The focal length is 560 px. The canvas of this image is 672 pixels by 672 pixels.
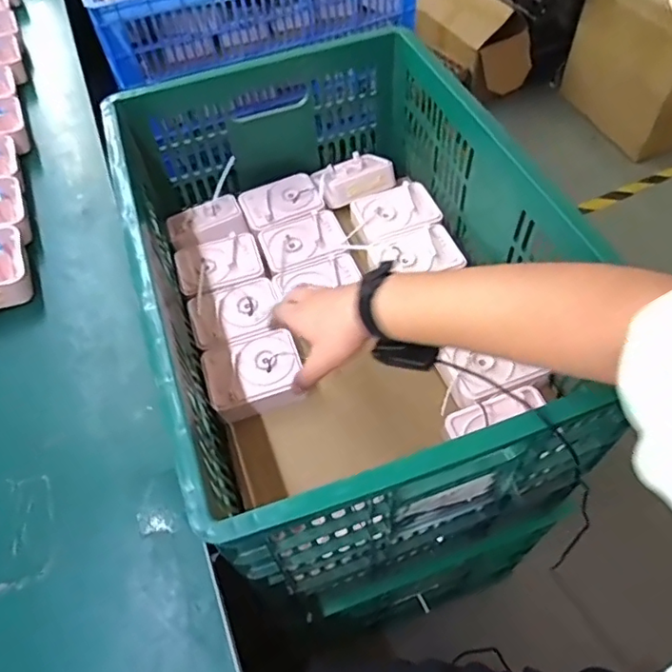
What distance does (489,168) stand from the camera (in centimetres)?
71.1

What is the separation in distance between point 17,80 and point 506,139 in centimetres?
76.8

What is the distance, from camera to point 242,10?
1.053 meters

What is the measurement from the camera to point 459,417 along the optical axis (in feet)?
2.181

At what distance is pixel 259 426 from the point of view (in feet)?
2.358

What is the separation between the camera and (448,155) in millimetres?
817

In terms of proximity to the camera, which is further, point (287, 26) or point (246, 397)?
point (287, 26)

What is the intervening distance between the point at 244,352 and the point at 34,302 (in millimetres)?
258

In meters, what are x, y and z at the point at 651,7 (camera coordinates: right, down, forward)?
(0.850, -0.886, 1.507)

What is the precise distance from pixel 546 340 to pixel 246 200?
2.044 feet

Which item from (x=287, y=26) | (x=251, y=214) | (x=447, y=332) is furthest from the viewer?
(x=287, y=26)

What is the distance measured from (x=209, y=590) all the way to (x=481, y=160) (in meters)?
0.591

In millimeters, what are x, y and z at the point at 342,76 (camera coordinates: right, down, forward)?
(10, -408, 880)

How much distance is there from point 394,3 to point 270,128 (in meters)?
0.505

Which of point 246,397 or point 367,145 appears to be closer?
point 246,397

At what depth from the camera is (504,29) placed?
1.794m

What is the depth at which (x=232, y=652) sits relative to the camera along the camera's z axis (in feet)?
1.468

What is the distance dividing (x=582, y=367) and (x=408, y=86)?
24.04 inches

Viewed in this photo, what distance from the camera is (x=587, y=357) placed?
40.9cm

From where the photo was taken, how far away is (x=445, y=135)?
0.808m

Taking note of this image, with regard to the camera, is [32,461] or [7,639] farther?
[32,461]

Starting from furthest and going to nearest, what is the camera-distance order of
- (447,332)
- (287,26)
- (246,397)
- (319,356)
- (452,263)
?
(287,26) → (452,263) → (246,397) → (319,356) → (447,332)

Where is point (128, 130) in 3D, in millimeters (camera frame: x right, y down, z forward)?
(-300, -297, 810)
